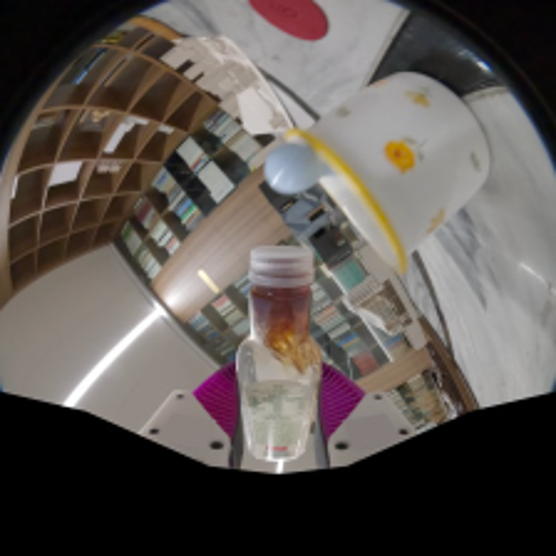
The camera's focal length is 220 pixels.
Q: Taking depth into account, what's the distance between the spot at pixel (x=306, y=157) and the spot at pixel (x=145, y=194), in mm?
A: 3034 millimetres
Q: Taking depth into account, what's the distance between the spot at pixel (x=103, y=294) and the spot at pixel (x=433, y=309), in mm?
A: 3224 millimetres
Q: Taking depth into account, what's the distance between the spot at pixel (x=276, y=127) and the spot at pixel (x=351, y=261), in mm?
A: 1973 millimetres
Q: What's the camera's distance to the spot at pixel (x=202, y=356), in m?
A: 2.998 metres
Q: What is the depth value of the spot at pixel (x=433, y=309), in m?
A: 0.450 metres
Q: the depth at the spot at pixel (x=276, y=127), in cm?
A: 46.7 centimetres
